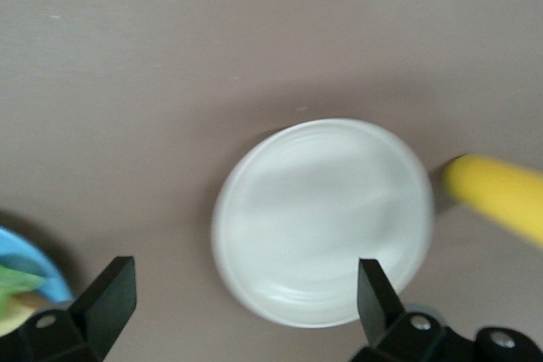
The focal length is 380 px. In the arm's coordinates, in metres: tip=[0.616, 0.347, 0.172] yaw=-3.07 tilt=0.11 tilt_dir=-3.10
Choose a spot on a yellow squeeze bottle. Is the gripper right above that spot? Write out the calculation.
Yellow squeeze bottle: at (542, 206)
Spot straight below the gripper: (239, 175)
Gap right in the picture ≈ 0.220 m
Gap up in the picture ≈ -0.013 m
Picture right, in the arm's axes = (cos(yaw), sin(yaw)) = (cos(-3.07), sin(-3.07)) = (-0.997, -0.072)
Picture up, in the arm's axes = (-sin(yaw), cos(yaw)) = (0.072, -0.997)
Move = gap right · picture right + gap up · picture up = 0.220 · (-0.997, -0.072) + (-0.013) · (0.072, -0.997) = (-0.220, -0.003) m
Goal = tip + move = (0.616, 0.347) + (-0.220, -0.003) = (0.396, 0.344) m
Distance to move = √((-0.220)² + (-0.003)²) = 0.220 m
Lined up (within 0.02 m)? 0.220 ≥ 0.02, so no
